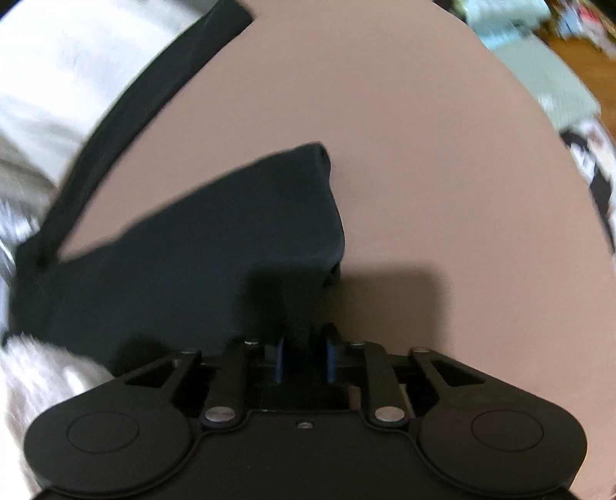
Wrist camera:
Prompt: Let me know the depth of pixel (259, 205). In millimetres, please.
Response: 173 millimetres

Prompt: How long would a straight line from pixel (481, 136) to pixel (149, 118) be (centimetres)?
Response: 40.7 centimetres

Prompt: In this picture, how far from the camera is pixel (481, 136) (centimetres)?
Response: 13.4 centimetres

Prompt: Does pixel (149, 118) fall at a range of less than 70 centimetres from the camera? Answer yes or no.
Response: yes

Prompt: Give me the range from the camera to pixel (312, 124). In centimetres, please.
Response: 18.9 centimetres

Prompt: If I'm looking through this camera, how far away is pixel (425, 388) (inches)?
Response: 2.7 inches

